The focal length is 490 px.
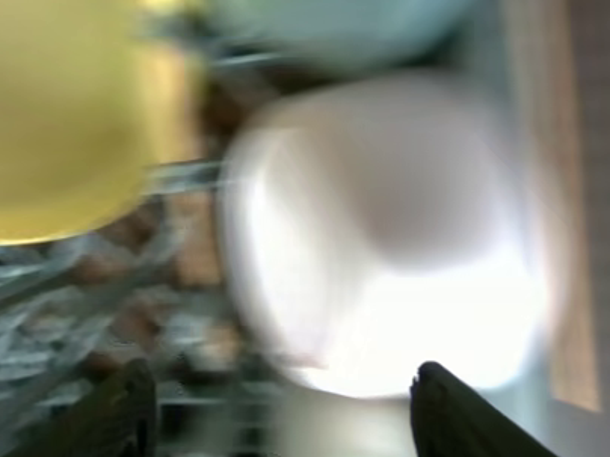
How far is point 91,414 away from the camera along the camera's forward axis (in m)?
0.069

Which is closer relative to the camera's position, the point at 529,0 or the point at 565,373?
the point at 529,0

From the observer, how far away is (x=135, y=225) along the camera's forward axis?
0.251 m

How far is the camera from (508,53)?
0.236m

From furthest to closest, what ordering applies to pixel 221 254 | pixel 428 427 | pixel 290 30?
pixel 221 254 > pixel 290 30 > pixel 428 427

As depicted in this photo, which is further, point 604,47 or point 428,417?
point 604,47

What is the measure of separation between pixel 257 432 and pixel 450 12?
0.234 metres

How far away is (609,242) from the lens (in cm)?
24.7

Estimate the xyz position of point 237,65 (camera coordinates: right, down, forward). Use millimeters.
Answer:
(-33, -79, 234)

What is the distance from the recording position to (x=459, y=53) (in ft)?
0.773

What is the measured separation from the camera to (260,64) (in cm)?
23.3

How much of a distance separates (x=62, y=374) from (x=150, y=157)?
14.6cm

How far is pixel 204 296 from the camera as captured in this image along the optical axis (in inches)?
10.09

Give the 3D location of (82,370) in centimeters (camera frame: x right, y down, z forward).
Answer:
(-12.3, 7.8, 26.8)

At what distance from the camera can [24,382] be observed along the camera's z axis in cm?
26.9

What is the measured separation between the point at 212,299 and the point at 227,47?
0.417 feet

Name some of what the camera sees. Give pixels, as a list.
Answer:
- white bowl [387, 240]

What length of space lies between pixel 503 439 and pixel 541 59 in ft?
0.720
